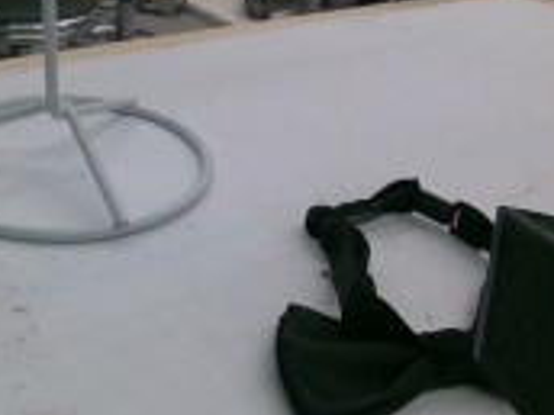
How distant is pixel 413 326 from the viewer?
257mm

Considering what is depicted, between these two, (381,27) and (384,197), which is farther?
(381,27)

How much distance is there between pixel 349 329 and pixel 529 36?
0.44 meters

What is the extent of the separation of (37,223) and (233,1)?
275.5 cm

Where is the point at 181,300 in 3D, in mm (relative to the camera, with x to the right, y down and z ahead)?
(-34, 33, 246)

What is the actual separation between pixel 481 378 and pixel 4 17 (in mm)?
1182

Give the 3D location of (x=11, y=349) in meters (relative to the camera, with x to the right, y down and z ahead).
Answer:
(-0.084, 0.045, 0.211)

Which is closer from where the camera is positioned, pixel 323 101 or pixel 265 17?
pixel 323 101

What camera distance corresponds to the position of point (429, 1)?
73.9 cm

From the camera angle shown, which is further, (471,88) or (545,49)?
(545,49)

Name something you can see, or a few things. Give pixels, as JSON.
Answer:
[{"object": "bow tie", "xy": [365, 336]}]

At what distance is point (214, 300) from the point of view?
250 millimetres

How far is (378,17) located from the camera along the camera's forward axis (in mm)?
597

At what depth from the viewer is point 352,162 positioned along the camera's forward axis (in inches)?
14.24

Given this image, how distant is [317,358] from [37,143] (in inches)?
7.52

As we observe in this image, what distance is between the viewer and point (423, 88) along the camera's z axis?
0.47 metres

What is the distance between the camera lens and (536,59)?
54.5cm

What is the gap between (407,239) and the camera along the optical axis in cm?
30.6
